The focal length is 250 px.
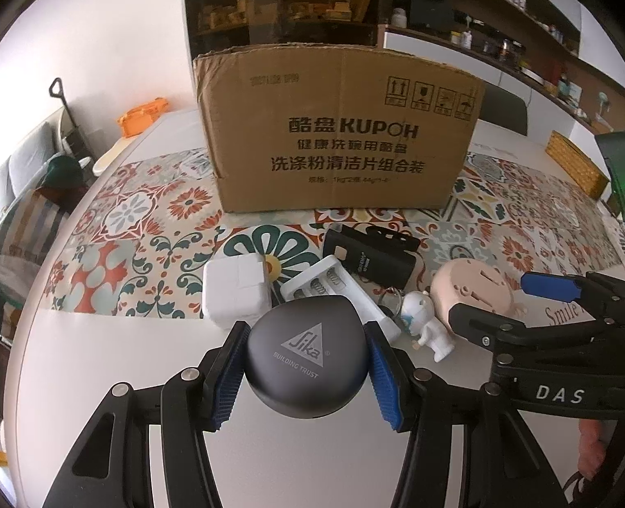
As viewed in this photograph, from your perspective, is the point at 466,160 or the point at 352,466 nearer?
the point at 352,466

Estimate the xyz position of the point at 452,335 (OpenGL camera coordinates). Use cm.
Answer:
(9.5, -5.4, -14.4)

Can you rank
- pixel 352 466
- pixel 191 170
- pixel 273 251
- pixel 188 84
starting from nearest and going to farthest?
pixel 352 466, pixel 273 251, pixel 191 170, pixel 188 84

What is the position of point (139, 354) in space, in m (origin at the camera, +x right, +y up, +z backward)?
(-0.130, -0.075, -0.146)

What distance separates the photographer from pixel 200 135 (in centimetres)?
38.9

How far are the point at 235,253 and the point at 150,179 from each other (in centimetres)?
21.9

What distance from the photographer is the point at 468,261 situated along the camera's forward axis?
169 mm

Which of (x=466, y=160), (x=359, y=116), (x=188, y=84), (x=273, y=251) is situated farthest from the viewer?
(x=188, y=84)

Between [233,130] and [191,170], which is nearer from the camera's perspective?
[233,130]

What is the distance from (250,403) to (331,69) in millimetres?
225

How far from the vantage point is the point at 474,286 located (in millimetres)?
151

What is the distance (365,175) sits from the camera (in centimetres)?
21.3

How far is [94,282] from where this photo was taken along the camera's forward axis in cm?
18.4

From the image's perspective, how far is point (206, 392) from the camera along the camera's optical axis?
0.214 feet

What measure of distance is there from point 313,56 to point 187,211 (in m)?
0.200

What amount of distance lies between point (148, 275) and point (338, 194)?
19.1 cm

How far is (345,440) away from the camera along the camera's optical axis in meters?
0.119

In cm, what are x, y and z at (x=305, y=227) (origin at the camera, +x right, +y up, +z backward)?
(-0.6, 2.4, -23.2)

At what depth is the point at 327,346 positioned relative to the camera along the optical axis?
0.095 m

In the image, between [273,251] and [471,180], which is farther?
[471,180]

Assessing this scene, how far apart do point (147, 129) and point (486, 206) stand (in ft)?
2.291

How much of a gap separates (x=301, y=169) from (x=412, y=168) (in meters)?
0.100

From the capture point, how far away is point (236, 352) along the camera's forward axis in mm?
90
